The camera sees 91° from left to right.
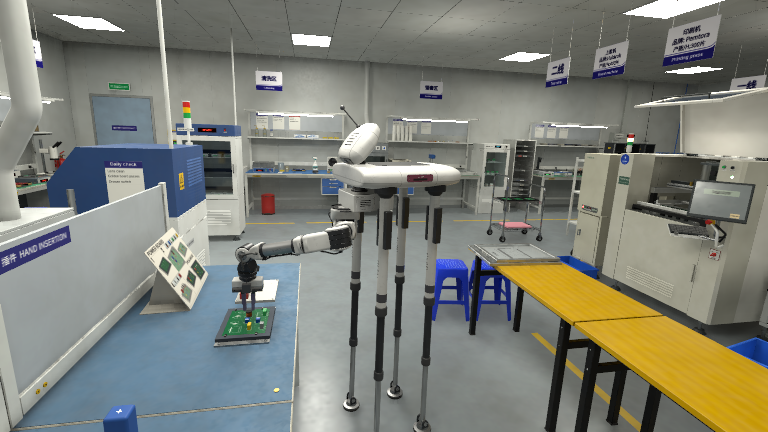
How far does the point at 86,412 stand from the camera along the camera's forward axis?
3.345ft

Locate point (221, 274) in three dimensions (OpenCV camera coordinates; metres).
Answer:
(-0.863, 0.311, 2.010)

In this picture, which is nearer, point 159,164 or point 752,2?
point 159,164

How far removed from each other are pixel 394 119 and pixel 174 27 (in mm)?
3984

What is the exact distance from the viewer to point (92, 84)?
6.548 meters

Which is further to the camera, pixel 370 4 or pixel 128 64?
pixel 128 64

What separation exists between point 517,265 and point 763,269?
2.188m

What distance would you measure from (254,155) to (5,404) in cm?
675.6

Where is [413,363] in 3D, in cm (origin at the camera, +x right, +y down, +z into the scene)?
(20.6, 102.8, 263.8)

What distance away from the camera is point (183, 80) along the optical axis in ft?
22.311

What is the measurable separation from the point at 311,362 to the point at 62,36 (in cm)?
693.2

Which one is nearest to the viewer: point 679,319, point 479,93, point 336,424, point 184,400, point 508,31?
point 184,400

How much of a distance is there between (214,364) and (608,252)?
4065mm

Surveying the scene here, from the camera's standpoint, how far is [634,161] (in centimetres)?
372.4

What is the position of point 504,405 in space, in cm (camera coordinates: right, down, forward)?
(71.7, 112.8, 225.4)

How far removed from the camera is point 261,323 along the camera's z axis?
1.433 m

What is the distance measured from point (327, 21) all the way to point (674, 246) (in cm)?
445.5

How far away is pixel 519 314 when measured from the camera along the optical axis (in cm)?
307.8

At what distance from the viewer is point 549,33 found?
4947 mm

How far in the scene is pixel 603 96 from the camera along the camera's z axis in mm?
8455

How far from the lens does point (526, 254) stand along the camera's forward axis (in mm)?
2716

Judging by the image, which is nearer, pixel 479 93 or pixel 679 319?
pixel 679 319

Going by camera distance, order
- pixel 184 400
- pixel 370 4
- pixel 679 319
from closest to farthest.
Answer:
pixel 184 400 < pixel 679 319 < pixel 370 4
